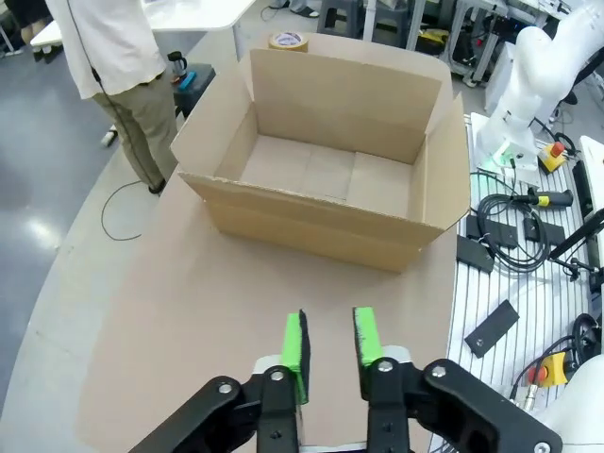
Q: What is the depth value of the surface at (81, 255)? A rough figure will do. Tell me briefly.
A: From the lens, the surface at (81, 255) is about 157 centimeters away.
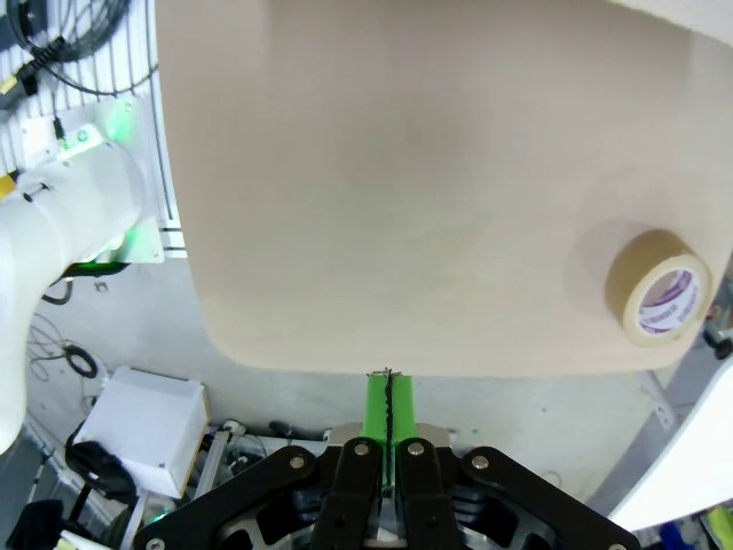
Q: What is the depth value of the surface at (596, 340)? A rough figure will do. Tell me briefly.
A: From the lens, the surface at (596, 340) is about 42 centimeters away.
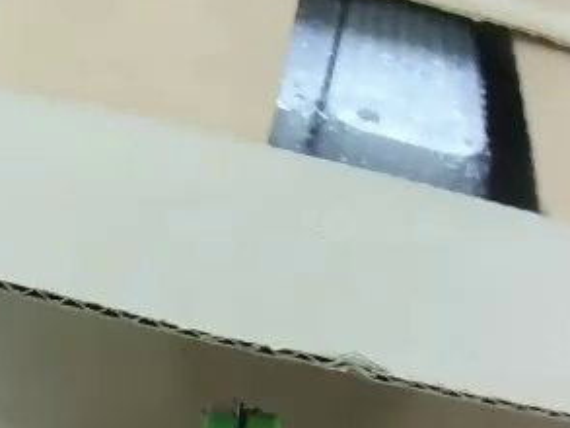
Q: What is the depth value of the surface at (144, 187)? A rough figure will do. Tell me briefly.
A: From the lens, the surface at (144, 187) is about 17 centimeters away.
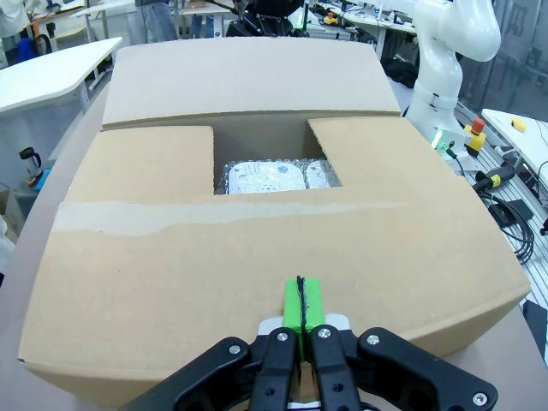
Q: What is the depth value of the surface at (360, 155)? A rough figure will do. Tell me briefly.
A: From the lens, the surface at (360, 155) is about 27 centimeters away.
